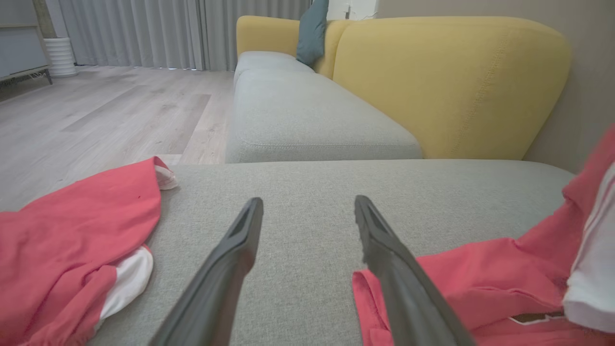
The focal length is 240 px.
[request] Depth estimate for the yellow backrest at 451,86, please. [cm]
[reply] 64.2 cm.
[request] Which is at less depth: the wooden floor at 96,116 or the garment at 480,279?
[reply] The garment.
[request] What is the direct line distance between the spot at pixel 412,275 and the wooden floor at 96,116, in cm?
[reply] 206.8 cm.
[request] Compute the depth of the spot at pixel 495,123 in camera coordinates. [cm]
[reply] 61.7 cm.
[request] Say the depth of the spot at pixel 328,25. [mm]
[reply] 1640 mm.
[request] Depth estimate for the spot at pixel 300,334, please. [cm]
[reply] 18.2 cm.
